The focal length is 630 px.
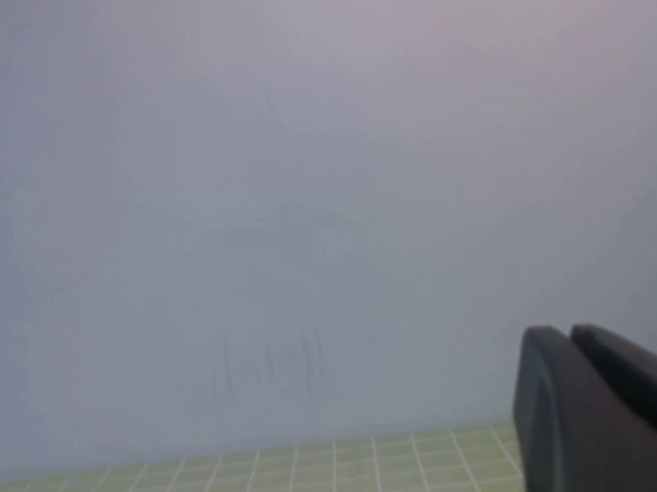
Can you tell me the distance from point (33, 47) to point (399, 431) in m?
0.630

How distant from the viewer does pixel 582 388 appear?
0.081 meters

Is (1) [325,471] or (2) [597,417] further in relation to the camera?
(1) [325,471]

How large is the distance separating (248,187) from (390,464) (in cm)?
36.2

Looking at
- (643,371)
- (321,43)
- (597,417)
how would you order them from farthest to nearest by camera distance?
(321,43)
(643,371)
(597,417)

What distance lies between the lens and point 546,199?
741mm

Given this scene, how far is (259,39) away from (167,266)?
29.0 centimetres

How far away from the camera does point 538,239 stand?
74.9cm

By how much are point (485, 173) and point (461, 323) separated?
18.2 centimetres

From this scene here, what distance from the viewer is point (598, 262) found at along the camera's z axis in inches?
29.63

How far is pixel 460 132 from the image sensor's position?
0.730 metres

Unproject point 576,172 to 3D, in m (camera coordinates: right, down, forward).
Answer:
(0.285, -0.084, 0.735)

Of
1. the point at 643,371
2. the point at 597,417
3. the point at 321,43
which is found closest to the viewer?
the point at 597,417

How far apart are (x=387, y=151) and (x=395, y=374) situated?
273mm

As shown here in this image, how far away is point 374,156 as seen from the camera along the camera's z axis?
73.9 cm

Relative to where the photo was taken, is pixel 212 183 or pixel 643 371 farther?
pixel 212 183

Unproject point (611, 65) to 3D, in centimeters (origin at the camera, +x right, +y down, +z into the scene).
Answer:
(31.3, -20.0, 71.2)

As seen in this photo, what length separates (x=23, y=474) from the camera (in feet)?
2.714

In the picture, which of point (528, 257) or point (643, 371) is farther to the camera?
point (528, 257)

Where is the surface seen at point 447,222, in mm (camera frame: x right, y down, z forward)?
(141, -28, 748)

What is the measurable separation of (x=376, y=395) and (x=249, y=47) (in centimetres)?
44.2

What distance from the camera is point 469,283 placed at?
75.9 centimetres

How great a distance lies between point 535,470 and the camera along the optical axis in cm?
10.5
